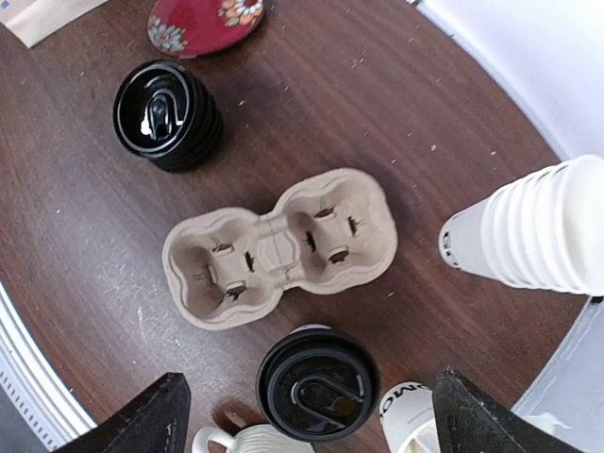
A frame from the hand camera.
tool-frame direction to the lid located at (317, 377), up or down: Down
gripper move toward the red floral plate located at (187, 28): Left: 157 mm / up: 181 mm / forward: 351 mm
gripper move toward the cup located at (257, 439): Left: 52 mm / down: 223 mm / forward: 99 mm
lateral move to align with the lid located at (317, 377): Right: 5 mm
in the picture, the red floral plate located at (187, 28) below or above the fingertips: Above
